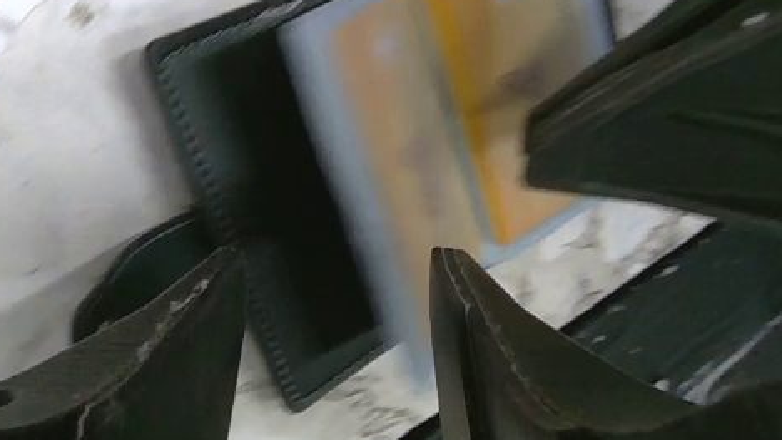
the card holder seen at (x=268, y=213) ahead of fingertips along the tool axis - 29 mm
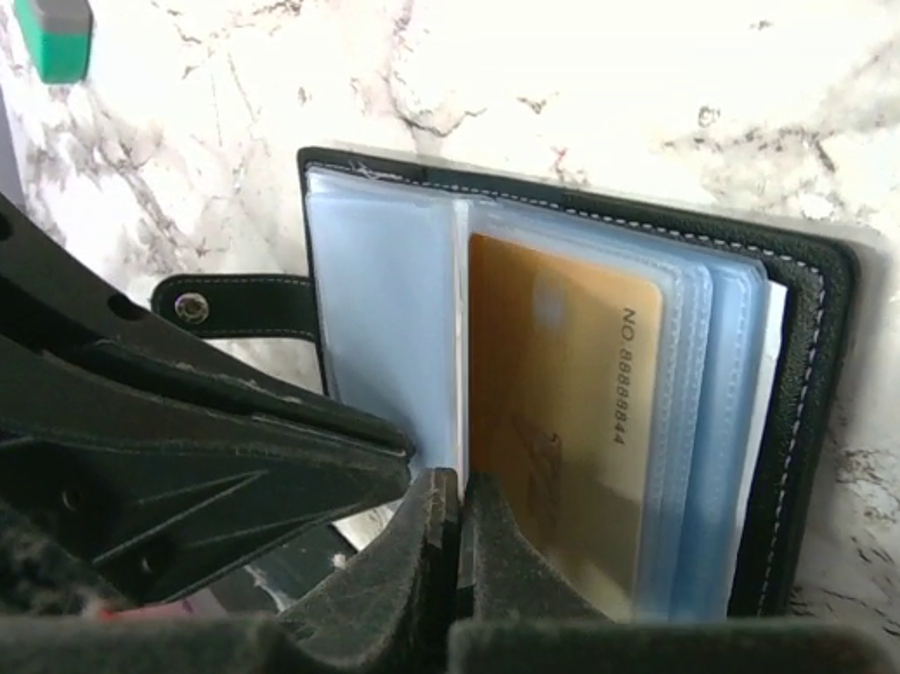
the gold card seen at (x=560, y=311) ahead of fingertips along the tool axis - 19 mm
